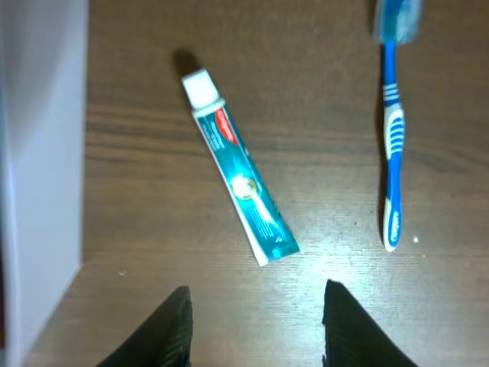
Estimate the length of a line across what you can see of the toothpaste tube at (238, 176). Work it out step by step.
Real size ≈ 13.9 cm
Opposite edges: (188, 75), (279, 257)
Size in pixels = √((279 - 188)² + (257 - 75)²) = 203 px
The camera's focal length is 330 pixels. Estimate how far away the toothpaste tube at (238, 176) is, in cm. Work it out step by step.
Distance = focal length · real size / size in pixels = 330 · 13.9 / 203 = 22.6 cm
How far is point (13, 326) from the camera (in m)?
0.15
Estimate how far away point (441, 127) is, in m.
0.24
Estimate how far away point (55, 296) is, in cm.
19.4
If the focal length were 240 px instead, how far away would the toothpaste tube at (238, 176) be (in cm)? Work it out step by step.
Distance = focal length · real size / size in pixels = 240 · 13.9 / 203 = 16.4 cm
